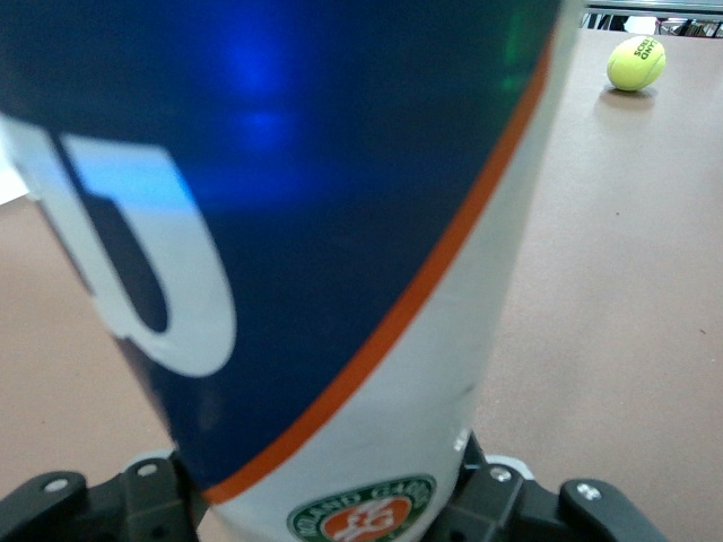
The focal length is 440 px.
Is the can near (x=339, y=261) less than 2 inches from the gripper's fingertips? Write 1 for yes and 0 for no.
0

